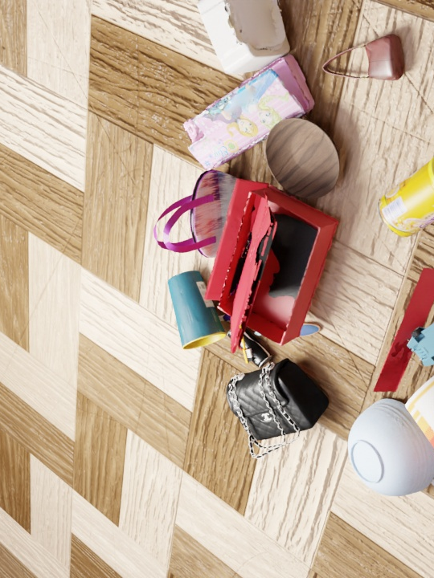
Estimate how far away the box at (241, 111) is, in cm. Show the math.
Edges: (188, 150), (304, 78)
Physical size ≈ 19.8 cm
Size in the image = √((304 - 188)² + (150 - 78)²) = 137 px
Focal length ≈ 740 px
Distance = focal length × physical size / size in the image = 740 × 19.8 / 137 = 106.9 cm
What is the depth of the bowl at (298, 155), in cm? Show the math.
Edges: (304, 119), (304, 201)
Physical size ≈ 11.6 cm
Size in the image = 201 - 119 = 82 px
Distance = focal length × physical size / size in the image = 740 × 11.6 / 82 = 104.7 cm
